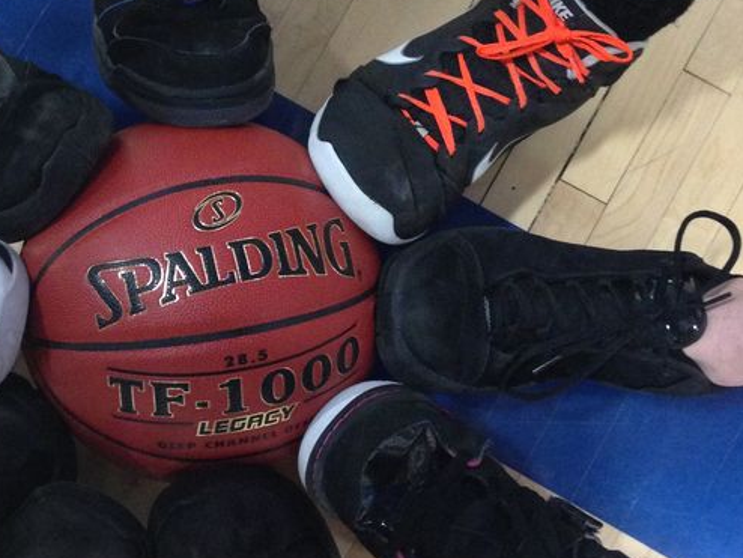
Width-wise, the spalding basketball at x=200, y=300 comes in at 201 mm.
